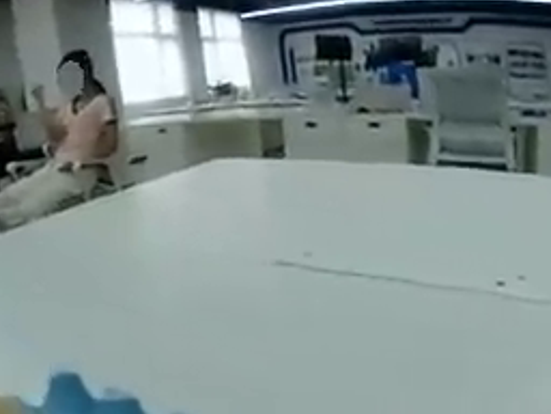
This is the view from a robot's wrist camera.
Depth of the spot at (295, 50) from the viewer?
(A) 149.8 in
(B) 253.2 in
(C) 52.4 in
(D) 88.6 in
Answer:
(B)
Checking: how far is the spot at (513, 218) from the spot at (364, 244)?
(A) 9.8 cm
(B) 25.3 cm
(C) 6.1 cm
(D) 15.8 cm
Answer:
(B)
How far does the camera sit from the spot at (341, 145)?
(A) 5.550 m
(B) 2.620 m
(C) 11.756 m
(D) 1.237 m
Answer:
(B)
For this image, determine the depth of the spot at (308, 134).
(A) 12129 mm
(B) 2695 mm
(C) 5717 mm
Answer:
(B)
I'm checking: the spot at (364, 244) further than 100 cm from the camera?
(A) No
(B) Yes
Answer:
(A)
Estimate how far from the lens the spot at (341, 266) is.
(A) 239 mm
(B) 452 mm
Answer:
(B)
